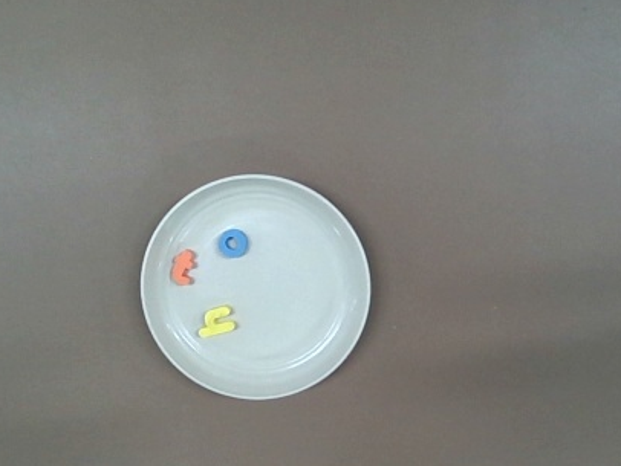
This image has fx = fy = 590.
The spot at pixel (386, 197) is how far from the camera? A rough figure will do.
53 cm
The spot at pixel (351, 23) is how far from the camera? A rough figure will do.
51 cm
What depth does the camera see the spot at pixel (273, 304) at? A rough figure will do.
53 cm
